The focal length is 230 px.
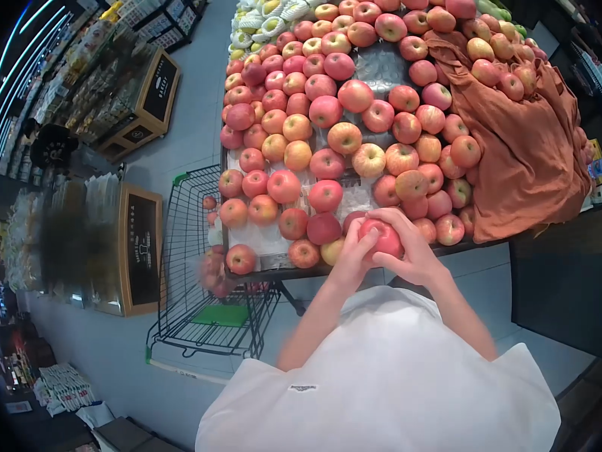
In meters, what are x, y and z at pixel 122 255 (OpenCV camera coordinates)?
(-1.221, 0.199, 1.219)

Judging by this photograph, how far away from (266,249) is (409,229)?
0.38 meters

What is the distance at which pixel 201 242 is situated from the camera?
44.62 inches

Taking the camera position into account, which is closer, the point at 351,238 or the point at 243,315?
the point at 351,238

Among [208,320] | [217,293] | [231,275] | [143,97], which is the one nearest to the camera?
[231,275]

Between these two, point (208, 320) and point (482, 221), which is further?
point (208, 320)

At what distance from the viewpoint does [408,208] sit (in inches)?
20.34

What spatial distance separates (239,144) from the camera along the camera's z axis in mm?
628

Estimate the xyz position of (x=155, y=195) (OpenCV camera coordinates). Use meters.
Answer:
(-1.183, -0.240, 1.591)

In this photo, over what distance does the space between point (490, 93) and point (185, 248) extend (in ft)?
4.14

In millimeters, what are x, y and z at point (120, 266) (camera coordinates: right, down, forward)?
(-1206, 268, 1178)

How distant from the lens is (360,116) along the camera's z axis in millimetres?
520

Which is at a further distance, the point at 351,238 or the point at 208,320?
the point at 208,320

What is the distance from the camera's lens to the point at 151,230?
1.50 m

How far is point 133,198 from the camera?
4.451ft

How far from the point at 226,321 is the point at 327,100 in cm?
86.6

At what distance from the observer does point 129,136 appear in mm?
1565

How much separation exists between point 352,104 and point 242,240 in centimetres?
44.3

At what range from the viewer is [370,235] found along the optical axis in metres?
0.34

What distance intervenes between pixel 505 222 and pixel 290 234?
1.816 ft

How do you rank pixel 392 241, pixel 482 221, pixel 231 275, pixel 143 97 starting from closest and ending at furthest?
pixel 392 241 < pixel 482 221 < pixel 231 275 < pixel 143 97

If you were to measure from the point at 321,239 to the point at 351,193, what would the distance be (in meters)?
0.15

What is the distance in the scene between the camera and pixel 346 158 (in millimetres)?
568
